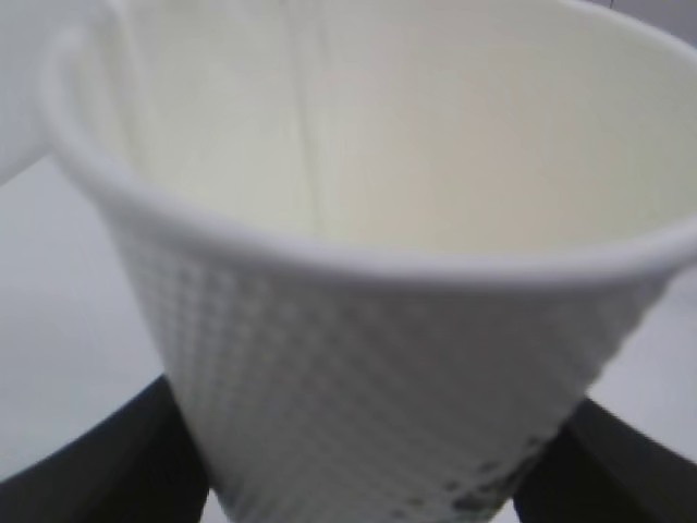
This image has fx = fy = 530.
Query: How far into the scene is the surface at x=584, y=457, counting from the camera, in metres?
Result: About 0.08 metres from the camera.
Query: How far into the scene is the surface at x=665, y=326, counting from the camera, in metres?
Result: About 0.33 metres from the camera.
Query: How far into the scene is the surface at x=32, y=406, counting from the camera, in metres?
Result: About 0.28 metres from the camera.
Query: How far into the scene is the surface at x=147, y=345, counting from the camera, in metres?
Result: About 0.31 metres from the camera.
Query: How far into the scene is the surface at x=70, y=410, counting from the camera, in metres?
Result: About 0.28 metres from the camera.
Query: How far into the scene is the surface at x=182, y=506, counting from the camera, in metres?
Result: About 0.09 metres from the camera.
